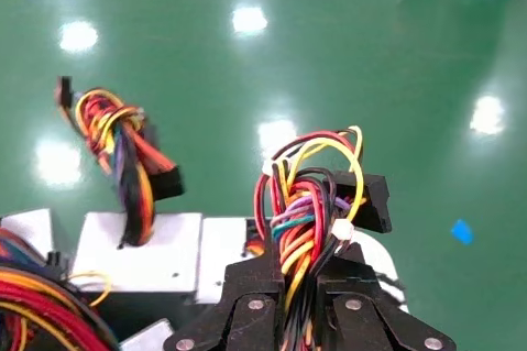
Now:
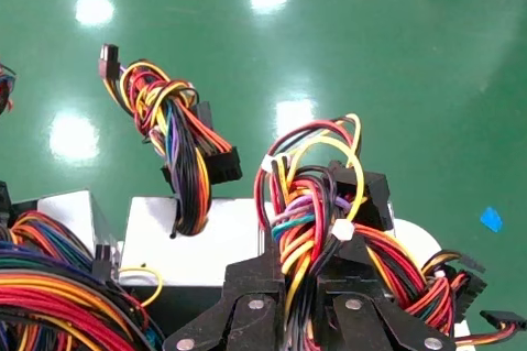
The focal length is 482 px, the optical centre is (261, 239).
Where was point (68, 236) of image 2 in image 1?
[28, 248]
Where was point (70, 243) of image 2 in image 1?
[29, 255]
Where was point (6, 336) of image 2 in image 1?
out of view
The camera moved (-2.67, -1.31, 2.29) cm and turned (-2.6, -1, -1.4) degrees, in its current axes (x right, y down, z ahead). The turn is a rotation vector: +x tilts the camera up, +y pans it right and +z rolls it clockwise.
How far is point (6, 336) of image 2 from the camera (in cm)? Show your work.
Match in image 1: out of view, so can't triangulate
Estimated depth ≈ 22.7 cm
